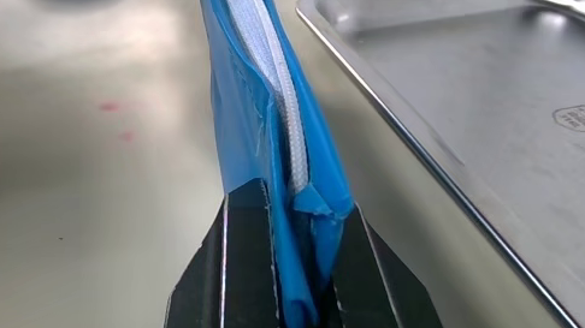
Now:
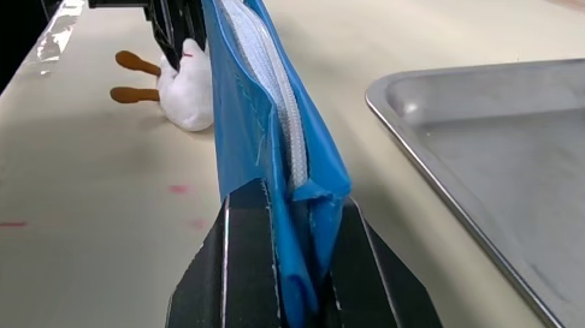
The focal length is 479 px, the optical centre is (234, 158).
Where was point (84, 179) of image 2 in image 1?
[14, 106]
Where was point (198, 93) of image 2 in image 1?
[125, 11]
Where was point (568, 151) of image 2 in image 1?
[496, 50]
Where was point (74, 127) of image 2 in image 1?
[4, 59]
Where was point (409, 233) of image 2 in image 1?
[334, 131]
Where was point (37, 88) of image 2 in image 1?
out of view
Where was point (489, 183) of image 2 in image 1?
[417, 82]
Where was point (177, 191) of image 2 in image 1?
[108, 110]
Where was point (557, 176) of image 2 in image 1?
[483, 72]
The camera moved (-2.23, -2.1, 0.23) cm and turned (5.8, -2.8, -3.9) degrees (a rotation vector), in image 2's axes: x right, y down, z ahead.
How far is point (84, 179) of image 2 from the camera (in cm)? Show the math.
Match in image 1: (14, 106)
Lens distortion: small
Corrected for the turn = (14, 106) rotated by (-5.8, 2.8, 3.9) degrees = (45, 142)
Parallax in x = 45 − 84 = -39 px
Pixels from centre = 45 − 234 = -189 px
Depth = (focal length × move right − pixels from centre × move ahead) / parallax = (479 × (-2.23) − (-189) × 0.23) / (-39) = (-1068.17 − (-43.47)) / (-39) = -1024.7 / (-39) = 26.3 cm
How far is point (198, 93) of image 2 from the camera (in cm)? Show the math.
Match in image 1: (125, 11)
Lens distortion: small
Corrected for the turn = (125, 11) rotated by (-5.8, 2.8, 3.9) degrees = (160, 58)
Parallax in x = 160 − 198 = -38 px
Pixels from centre = 160 − 234 = -74 px
Depth = (focal length × move right − pixels from centre × move ahead) / parallax = (479 × (-2.23) − (-74) × 0.23) / (-38) = (-1068.17 − (-17.02)) / (-38) = -1051.15 / (-38) = 27.7 cm
